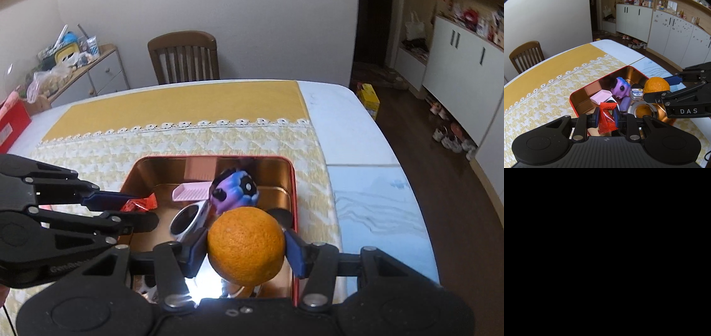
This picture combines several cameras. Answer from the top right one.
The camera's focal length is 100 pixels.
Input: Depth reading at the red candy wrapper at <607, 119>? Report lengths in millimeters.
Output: About 130 mm.
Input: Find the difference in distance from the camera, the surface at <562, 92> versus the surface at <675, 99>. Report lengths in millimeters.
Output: About 184 mm.
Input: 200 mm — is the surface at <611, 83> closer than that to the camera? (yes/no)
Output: No.
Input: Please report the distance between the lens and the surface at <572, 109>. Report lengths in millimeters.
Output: About 241 mm.
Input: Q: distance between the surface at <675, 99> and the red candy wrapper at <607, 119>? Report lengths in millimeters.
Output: About 94 mm.
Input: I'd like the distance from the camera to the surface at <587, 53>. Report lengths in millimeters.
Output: About 421 mm.
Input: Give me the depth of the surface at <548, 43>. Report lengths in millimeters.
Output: About 891 mm.
